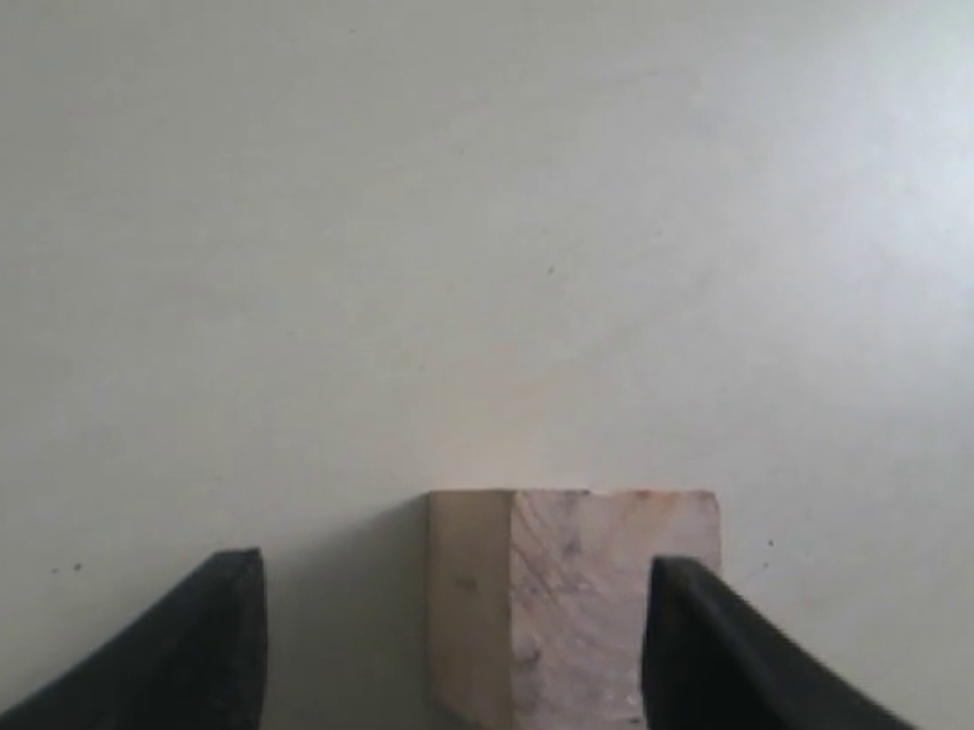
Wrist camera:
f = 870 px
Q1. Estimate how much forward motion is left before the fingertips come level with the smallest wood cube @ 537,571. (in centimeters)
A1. Something like 1.9 cm.

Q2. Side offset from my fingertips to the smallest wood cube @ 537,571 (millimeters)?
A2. 11 mm right, more or less.

